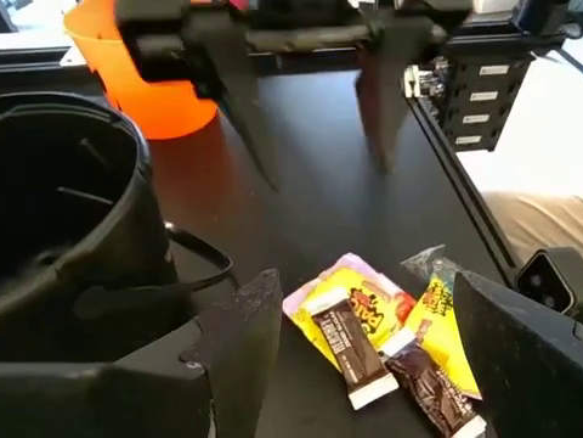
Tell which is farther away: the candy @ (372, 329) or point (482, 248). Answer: point (482, 248)
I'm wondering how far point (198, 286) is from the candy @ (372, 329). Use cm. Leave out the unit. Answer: 12.3
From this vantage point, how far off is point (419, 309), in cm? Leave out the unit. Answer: 27.5
